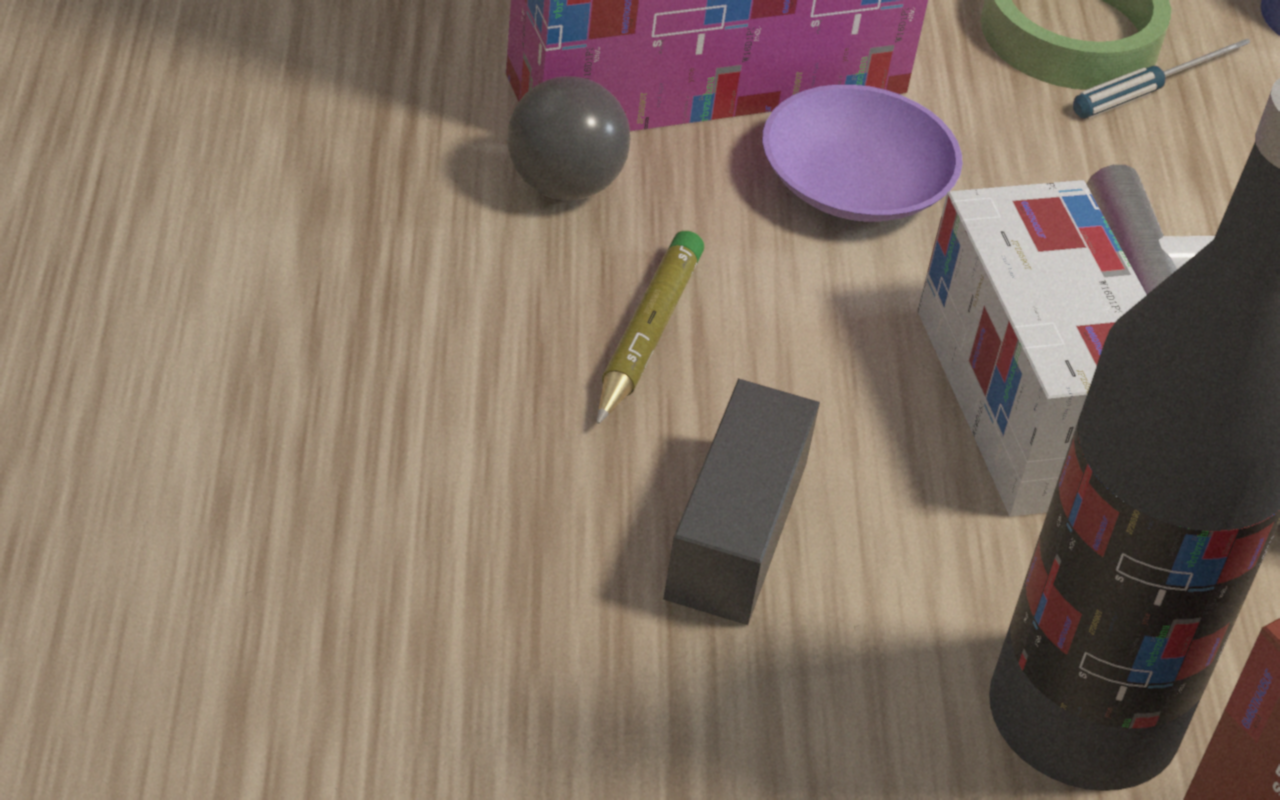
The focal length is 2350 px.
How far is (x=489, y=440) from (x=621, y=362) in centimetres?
6.7

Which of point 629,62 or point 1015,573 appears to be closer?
point 1015,573

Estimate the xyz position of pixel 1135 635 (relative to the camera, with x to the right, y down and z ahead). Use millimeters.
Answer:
(173, 82, 823)

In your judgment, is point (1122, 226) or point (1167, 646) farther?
point (1122, 226)

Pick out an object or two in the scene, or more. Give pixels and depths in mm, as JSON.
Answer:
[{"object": "box", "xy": [1024, 322], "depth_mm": 959}, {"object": "screwdriver", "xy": [1134, 85], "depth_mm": 1180}]

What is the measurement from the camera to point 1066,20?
1.234 m

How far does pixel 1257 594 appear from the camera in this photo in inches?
38.03

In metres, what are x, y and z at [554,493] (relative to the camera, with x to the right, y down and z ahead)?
(-0.035, 0.038, 0.967)

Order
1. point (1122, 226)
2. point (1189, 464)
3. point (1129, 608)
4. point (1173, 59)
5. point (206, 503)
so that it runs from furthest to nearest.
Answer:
point (1173, 59), point (1122, 226), point (206, 503), point (1129, 608), point (1189, 464)

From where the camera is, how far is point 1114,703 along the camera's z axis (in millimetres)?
851

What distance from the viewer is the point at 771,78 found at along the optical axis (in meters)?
1.138

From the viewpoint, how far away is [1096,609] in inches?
32.42

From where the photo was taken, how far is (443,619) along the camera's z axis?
3.002 feet

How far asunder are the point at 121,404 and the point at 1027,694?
0.389 metres

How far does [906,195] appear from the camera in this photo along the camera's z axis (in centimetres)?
111.4

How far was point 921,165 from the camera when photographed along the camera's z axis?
1127 mm

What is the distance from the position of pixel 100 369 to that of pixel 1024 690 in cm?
40.6

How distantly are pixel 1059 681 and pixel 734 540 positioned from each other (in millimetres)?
135
